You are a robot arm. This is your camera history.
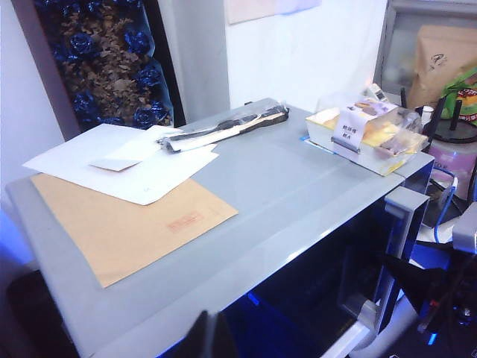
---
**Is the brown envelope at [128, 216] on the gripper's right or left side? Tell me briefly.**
Looks like left.

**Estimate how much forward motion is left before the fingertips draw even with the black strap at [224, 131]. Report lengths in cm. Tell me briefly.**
Looks like 40.9 centimeters.

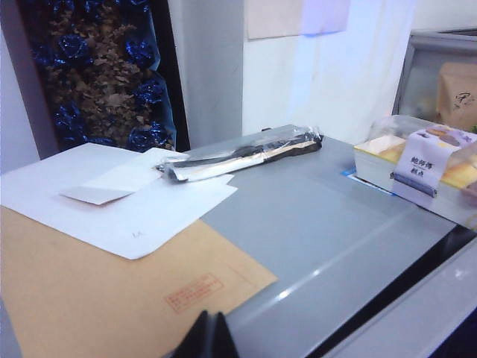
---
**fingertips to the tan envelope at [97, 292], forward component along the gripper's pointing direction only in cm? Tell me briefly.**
8.9 centimeters more.

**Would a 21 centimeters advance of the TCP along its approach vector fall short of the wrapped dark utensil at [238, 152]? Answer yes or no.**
yes

